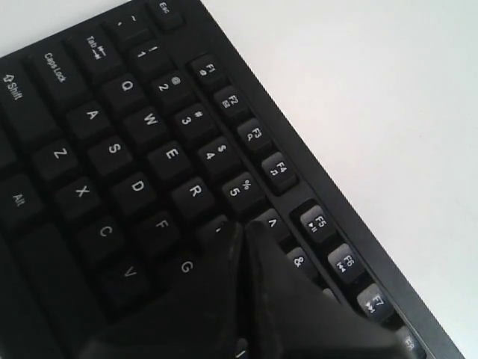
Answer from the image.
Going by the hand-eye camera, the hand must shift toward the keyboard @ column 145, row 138 up.
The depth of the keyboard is 159 millimetres.
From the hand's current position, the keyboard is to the left.
